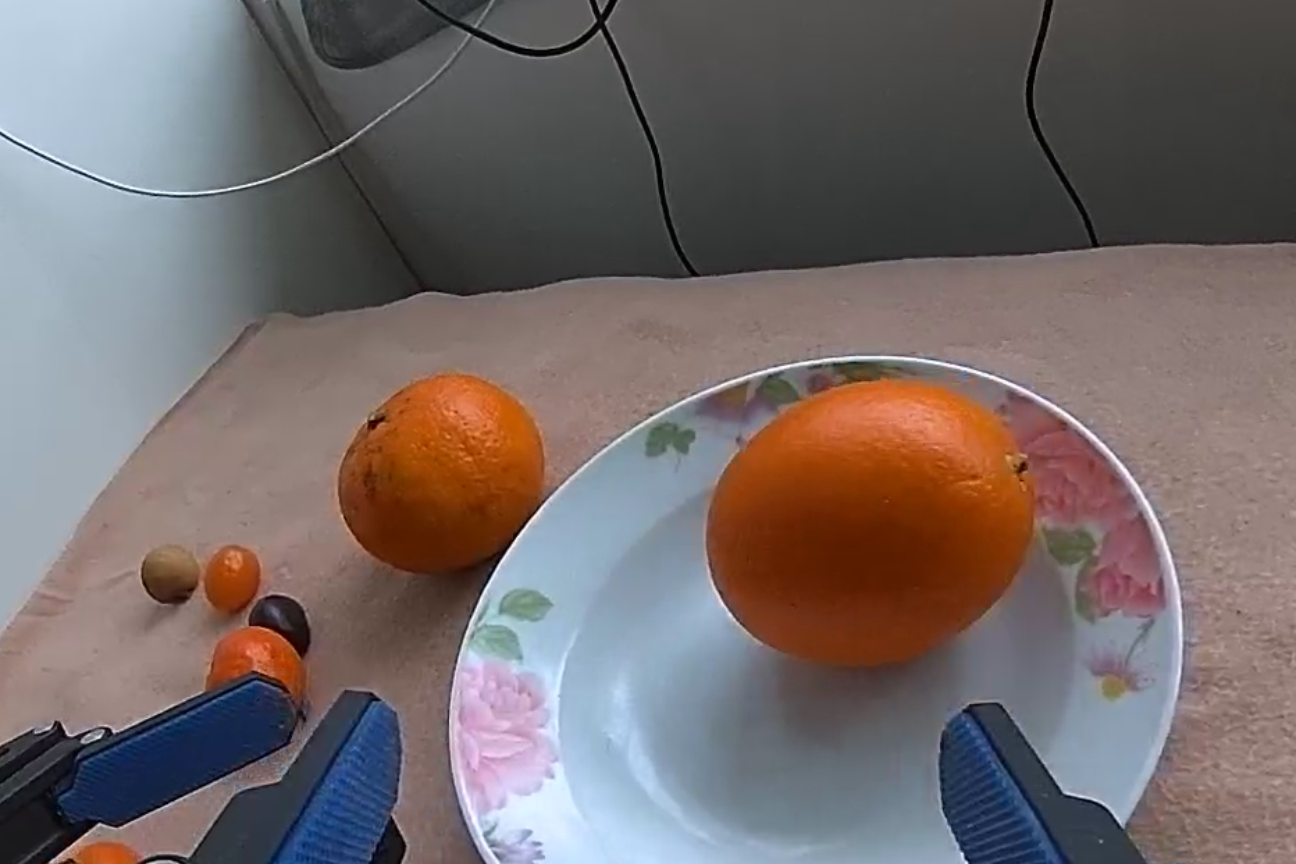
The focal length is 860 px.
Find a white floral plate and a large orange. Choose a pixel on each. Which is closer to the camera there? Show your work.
White floral plate: at (715, 814), depth ≈ 19.9 cm
Large orange: at (869, 519), depth ≈ 16.9 cm
Depths: 16.9 < 19.9
Closer to the camera: large orange
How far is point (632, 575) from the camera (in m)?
0.25
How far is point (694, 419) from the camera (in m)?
0.26
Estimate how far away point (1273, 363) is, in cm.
22.2
